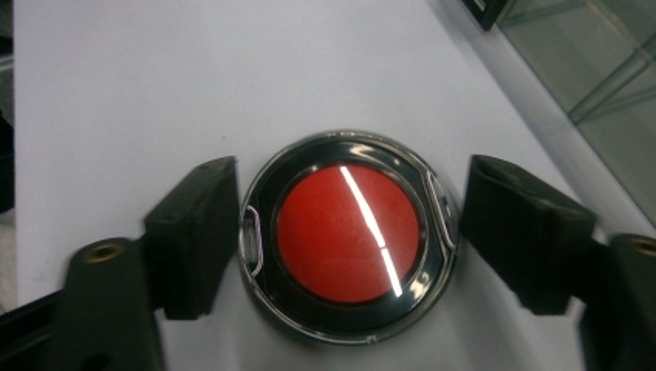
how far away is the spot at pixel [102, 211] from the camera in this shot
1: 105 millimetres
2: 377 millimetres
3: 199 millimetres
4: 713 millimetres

1

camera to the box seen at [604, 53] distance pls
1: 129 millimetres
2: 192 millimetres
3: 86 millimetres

1

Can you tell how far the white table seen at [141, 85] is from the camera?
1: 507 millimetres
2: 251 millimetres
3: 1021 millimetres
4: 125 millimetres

4

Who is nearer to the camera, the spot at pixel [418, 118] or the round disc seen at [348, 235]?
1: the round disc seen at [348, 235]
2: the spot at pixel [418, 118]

1

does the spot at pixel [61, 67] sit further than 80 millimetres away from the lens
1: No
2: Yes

2

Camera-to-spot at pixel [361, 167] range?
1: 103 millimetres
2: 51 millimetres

1

